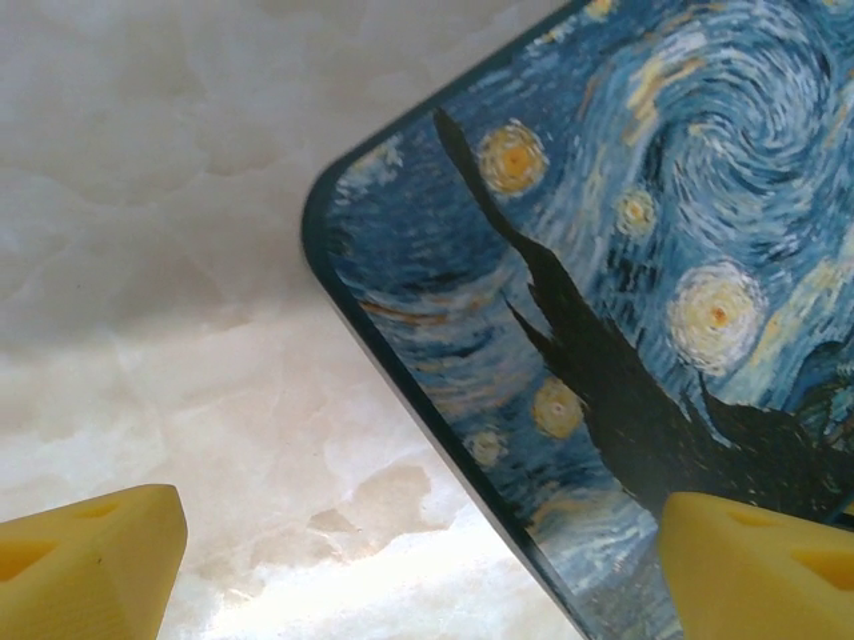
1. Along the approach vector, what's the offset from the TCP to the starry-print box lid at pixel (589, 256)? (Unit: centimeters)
Approx. 3 centimeters
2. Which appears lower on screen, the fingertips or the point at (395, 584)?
The point at (395, 584)
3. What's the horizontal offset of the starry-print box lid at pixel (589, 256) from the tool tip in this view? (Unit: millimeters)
Right by 33 millimeters
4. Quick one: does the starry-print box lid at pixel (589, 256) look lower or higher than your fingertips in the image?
Higher
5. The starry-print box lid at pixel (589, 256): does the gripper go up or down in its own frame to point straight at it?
Up
